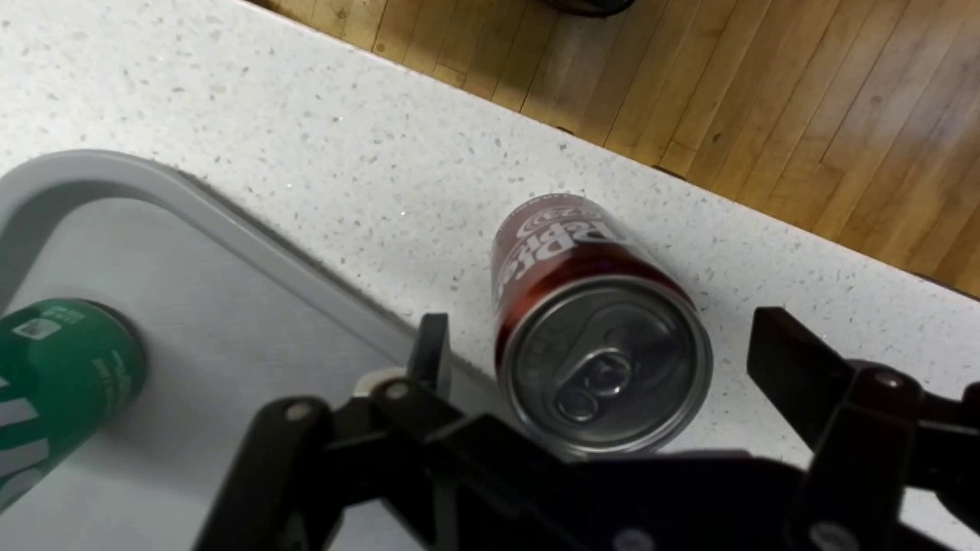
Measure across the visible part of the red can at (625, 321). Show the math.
Real span ~ 5.1 cm
Edge pixels: (497, 327), (698, 319)
Apparent span = sqrt((698 - 497)**2 + (327 - 319)**2) = 201 px
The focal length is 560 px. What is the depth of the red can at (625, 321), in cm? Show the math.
Distance from the camera = focal length * real span / apparent span = 560 * 5.1 / 201 = 14.2 cm
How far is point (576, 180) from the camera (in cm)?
23.3
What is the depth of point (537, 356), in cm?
14.1
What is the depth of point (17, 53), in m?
0.21
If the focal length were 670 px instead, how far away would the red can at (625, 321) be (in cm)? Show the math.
Distance from the camera = focal length * real span / apparent span = 670 * 5.1 / 201 = 17.0 cm
